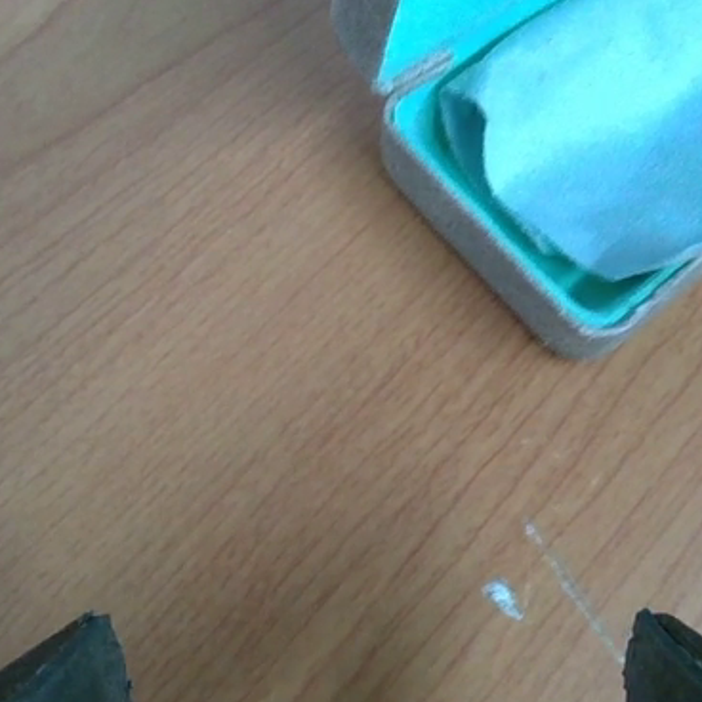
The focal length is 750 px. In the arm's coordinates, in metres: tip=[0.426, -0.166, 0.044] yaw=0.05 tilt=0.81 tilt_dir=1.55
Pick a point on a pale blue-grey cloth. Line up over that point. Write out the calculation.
Pale blue-grey cloth: pixel (664, 111)
Going straight down, the gripper lands at: (360, 670)
Gap right in the picture ≈ 0.065 m
Gap up in the picture ≈ 0.112 m
Picture right, in the arm's axes = (cos(yaw), sin(yaw)) = (cos(0.05), sin(0.05)) = (0.999, 0.050)
Picture up, in the arm's axes = (-sin(yaw), cos(yaw)) = (-0.050, 0.999)
Move = gap right × picture right + gap up × picture up = 0.065 × (0.999, 0.050) + 0.112 × (-0.050, 0.999) = (0.059, 0.115) m
Target = tip + move = (0.426, -0.166) + (0.059, 0.115) = (0.485, -0.051) m
Length of the move = √(0.059² + 0.115²) = 0.129 m
Lined up already (within 0.02 m)? 0.129 ≥ 0.02, so no
